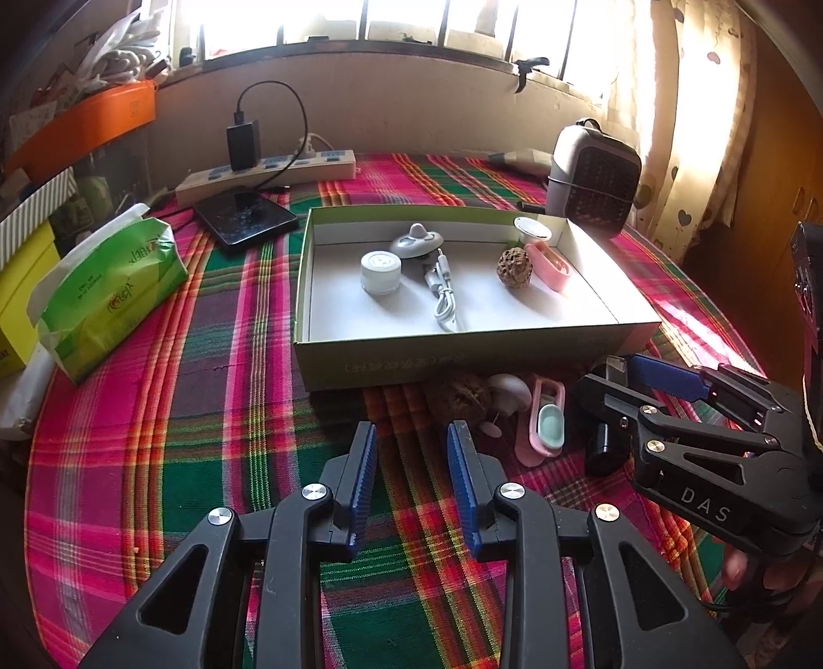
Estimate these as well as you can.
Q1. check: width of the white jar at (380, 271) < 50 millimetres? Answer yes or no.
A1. yes

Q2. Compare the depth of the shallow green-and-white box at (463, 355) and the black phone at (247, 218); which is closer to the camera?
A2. the shallow green-and-white box

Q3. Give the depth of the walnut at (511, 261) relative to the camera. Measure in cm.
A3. 21.7 centimetres

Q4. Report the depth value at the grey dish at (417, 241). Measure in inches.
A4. 8.7 inches

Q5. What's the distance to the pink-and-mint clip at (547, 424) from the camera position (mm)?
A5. 132 millimetres

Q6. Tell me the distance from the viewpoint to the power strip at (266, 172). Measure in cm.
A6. 32.7 centimetres

